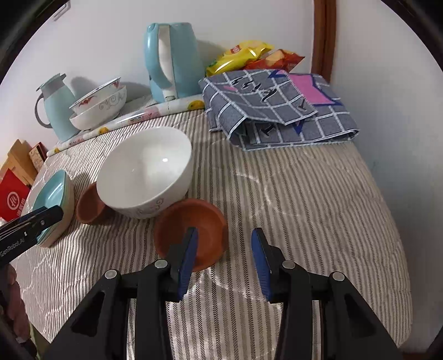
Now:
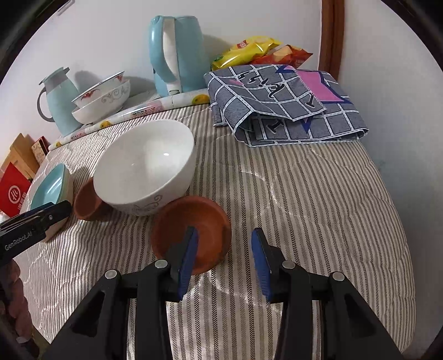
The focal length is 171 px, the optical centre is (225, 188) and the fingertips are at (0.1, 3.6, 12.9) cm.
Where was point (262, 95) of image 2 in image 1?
[255, 100]
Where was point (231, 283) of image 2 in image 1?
[230, 279]
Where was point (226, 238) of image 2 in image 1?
[224, 238]
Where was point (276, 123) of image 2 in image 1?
[269, 127]
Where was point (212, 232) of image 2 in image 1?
[210, 233]
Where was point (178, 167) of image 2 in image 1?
[176, 173]
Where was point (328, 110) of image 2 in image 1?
[319, 112]
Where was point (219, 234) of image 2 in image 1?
[218, 234]
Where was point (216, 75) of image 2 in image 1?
[211, 82]
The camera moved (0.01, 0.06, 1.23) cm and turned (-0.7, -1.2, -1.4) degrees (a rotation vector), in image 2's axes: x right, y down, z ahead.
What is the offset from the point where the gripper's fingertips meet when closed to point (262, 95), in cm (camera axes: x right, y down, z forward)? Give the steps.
In image 1: (255, 100)
Lens distortion: too large to triangulate
Estimated depth ~ 24.5 cm
Right of the camera ~ 6.0 cm
Down from the camera ~ -15.3 cm
Offset = (right, down, depth) - fingertips = (6.0, -15.3, 24.5) - (0.1, 3.6, 12.9) = (5.9, -18.9, 11.6) cm
Is that point where the fingertips would close? no
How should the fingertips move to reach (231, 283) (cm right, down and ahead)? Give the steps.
In image 1: (230, 279)
Lens distortion: too large to triangulate
Estimated depth ~ 13.7 cm
Right of the camera ~ 0.6 cm
Down from the camera ~ 8.6 cm
Offset = (right, down, depth) - fingertips = (0.6, 8.6, 13.7) - (0.1, 3.6, 12.9) = (0.5, 5.0, 0.8) cm
Is that point where the fingertips would close? no
